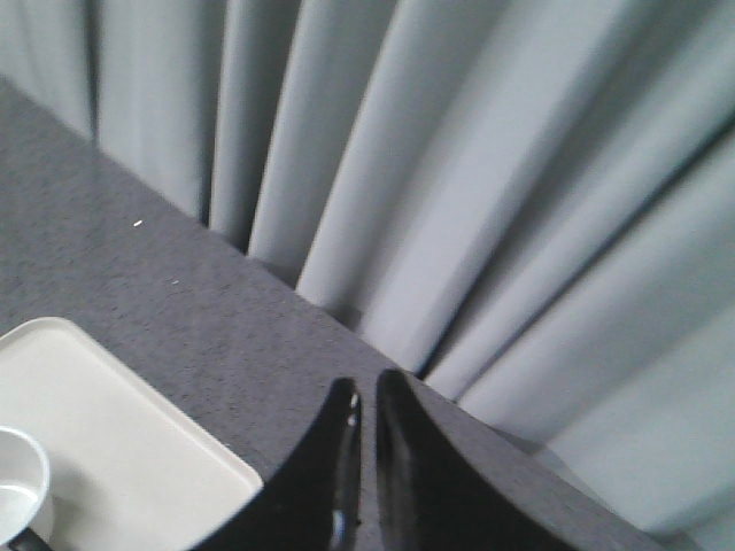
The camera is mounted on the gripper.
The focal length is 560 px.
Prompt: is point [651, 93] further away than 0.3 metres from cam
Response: Yes.

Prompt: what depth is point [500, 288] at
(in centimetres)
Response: 55

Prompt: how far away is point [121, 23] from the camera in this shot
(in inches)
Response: 25

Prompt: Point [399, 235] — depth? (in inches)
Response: 24

